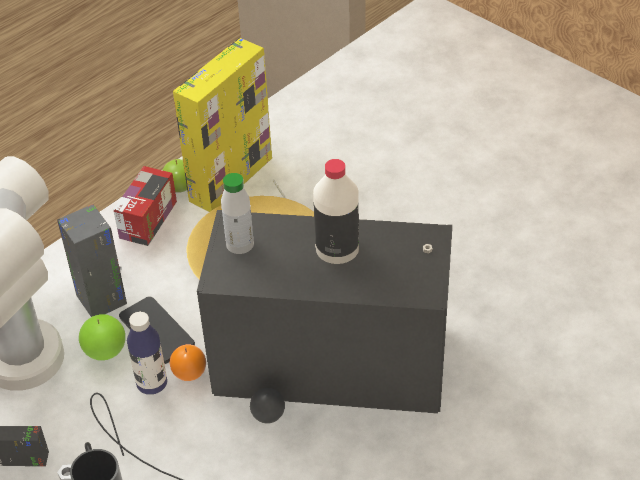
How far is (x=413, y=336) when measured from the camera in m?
1.889

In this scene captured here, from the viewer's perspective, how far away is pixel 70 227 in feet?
6.791

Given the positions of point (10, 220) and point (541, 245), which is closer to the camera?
point (10, 220)

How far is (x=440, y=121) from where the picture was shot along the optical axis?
252.4cm

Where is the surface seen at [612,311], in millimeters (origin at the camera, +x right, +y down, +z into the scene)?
(505, 124, 2160)

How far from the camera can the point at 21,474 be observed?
1.962 metres

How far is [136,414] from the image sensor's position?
2.037m

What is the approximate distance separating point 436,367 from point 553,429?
0.739 feet

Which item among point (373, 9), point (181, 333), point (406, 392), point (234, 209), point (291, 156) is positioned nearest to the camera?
point (234, 209)

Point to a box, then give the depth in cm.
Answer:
(224, 122), 226.1 cm

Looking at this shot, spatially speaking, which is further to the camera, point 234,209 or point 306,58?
point 306,58

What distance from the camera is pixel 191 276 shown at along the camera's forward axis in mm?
2247

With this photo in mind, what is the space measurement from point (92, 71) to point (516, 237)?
2.143m

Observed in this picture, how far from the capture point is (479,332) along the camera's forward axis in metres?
2.136

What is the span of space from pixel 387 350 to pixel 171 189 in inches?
24.72

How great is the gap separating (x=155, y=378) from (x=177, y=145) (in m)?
1.826

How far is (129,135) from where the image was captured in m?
3.823

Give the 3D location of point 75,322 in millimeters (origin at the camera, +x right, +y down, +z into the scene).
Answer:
(-426, 144, 2179)
